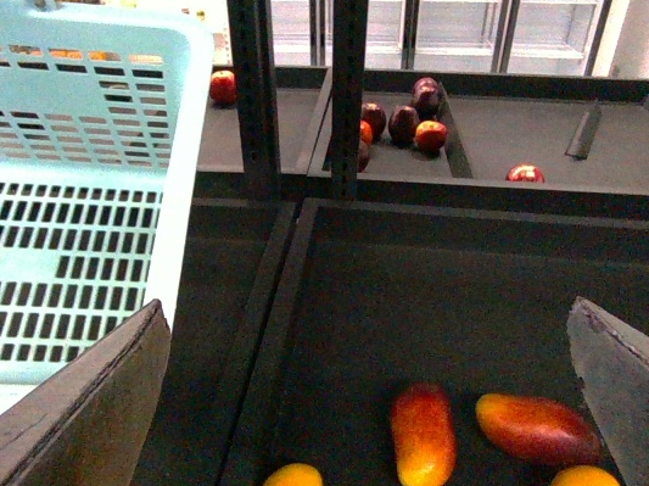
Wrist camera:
1. distance from fingertips to the basket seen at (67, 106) (inches)? No need to be exact. Answer in JSON.
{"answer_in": 15}
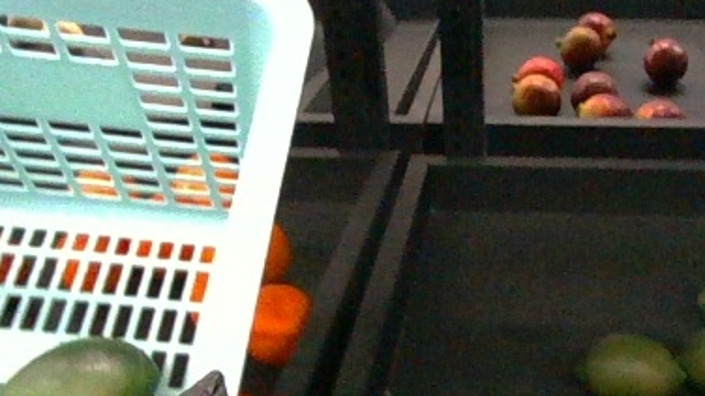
2. distance from fingertips to the basket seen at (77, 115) (inches)? No need to be exact. Answer in JSON.
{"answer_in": 15}
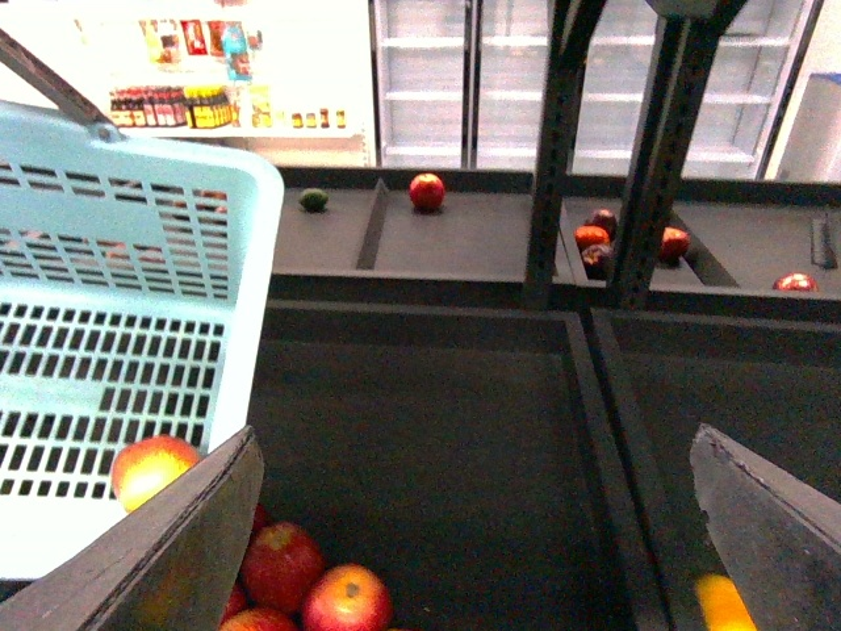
3. distance from fingertips to the basket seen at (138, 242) (inches)? No need to be exact. Answer in JSON.
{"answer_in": 17}
